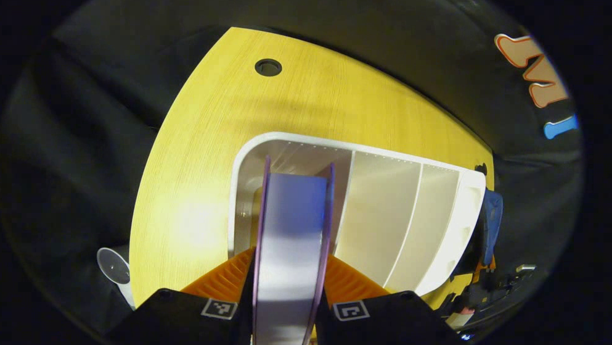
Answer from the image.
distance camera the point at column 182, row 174 262 mm.
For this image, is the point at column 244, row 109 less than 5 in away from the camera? No.
